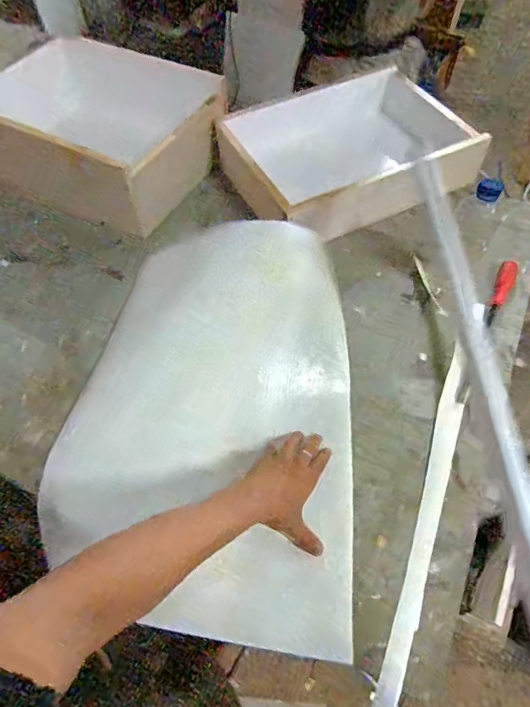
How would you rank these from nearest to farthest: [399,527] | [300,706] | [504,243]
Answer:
1. [300,706]
2. [399,527]
3. [504,243]

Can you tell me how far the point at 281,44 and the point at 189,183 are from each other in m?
1.596

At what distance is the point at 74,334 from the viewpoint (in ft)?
2.730

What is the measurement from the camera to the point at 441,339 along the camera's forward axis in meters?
0.792

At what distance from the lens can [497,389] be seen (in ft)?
1.520

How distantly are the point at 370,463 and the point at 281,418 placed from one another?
0.480ft

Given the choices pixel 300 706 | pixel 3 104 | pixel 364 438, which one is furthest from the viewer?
pixel 3 104

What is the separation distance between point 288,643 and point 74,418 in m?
0.425

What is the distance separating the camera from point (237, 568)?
63.2 cm

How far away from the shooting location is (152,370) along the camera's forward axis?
0.739m

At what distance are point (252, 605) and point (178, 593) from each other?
0.099 metres

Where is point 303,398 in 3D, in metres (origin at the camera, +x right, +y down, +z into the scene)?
(0.059, 0.069, 0.734)

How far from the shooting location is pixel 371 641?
57.3cm

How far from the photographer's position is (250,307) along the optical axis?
76.8cm

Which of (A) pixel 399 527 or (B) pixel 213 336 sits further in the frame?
(B) pixel 213 336

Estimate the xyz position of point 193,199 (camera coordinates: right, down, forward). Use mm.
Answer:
(-153, -328, 1010)

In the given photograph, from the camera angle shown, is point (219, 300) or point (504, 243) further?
point (504, 243)

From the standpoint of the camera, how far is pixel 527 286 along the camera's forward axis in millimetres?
838

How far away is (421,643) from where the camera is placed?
1.907 feet

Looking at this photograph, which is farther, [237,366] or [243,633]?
[237,366]

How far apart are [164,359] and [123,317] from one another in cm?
13.3

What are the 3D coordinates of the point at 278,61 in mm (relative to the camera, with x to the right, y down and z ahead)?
(64, -1380, 2245)

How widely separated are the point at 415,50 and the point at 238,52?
4.143ft
